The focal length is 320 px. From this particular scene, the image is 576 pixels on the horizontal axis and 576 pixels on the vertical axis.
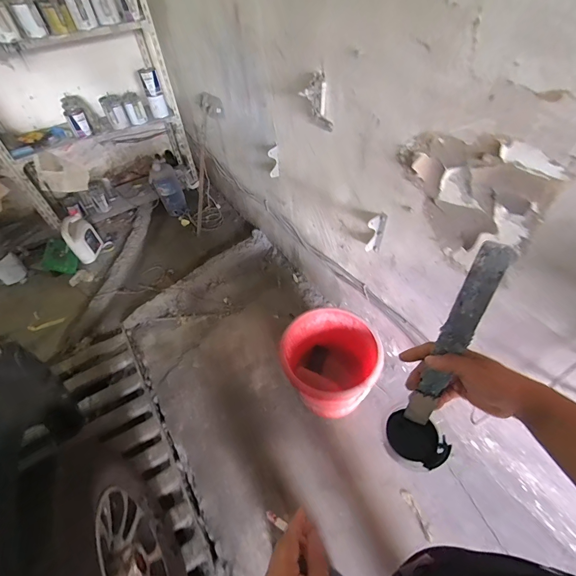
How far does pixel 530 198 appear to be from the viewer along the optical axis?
657mm

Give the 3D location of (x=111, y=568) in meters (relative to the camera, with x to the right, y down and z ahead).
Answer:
(-0.458, 0.730, 0.829)

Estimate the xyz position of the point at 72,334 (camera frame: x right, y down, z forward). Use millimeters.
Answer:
(-1242, 268, 1842)

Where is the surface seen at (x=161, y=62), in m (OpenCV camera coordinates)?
(-0.825, -1.478, 2.087)

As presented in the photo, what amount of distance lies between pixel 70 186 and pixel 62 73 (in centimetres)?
73.7

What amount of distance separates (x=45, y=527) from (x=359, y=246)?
3.888 feet

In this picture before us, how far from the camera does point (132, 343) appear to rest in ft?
5.779

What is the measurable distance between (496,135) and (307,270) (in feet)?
3.988

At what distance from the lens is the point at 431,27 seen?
0.655 m

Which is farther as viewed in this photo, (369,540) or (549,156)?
(369,540)

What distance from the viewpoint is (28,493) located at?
1.998ft

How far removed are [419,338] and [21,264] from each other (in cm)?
249.9

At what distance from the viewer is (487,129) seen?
0.664 m

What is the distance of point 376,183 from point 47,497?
3.760 feet

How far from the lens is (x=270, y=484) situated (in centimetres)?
124.6

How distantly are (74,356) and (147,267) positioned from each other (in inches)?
26.43

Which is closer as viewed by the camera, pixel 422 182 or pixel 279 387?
pixel 422 182

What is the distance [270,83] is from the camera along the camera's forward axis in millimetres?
1295

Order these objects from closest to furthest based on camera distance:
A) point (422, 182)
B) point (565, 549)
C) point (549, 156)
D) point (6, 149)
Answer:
point (549, 156), point (422, 182), point (565, 549), point (6, 149)

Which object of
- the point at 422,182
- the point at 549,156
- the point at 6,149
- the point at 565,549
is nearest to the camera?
the point at 549,156

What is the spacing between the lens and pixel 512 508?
1148 mm

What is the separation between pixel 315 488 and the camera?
3.977ft

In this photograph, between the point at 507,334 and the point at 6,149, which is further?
the point at 6,149
